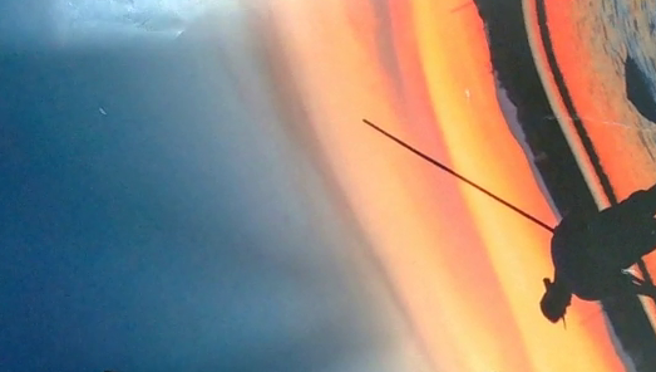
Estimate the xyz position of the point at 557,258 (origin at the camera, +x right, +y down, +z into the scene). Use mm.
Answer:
(54, 17, 132)

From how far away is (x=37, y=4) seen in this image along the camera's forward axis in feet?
0.292

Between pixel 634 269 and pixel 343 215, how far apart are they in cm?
8.0

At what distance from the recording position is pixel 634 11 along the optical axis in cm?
15.1

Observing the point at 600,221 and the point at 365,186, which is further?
the point at 600,221

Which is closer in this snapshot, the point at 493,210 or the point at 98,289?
the point at 98,289

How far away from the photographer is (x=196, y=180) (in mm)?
101

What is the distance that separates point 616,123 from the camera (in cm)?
14.6

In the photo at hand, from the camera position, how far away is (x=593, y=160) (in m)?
0.141

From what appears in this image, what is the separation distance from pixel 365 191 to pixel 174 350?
0.163 feet

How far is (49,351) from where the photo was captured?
3.47 inches

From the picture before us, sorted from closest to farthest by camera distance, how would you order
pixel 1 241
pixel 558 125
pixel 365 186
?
pixel 1 241 → pixel 365 186 → pixel 558 125

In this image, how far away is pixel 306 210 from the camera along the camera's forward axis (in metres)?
0.109

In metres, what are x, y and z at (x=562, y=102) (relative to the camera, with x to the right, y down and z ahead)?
(0.057, -0.020, 0.139)

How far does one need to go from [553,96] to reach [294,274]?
8.0 centimetres

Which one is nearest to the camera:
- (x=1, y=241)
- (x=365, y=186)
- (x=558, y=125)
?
(x=1, y=241)

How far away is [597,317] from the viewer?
0.134 m

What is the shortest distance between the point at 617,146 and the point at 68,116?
130 mm

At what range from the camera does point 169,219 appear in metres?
0.098

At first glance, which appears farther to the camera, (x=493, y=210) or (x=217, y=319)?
(x=493, y=210)

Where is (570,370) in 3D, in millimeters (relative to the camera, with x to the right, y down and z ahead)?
(56, 43, 129)
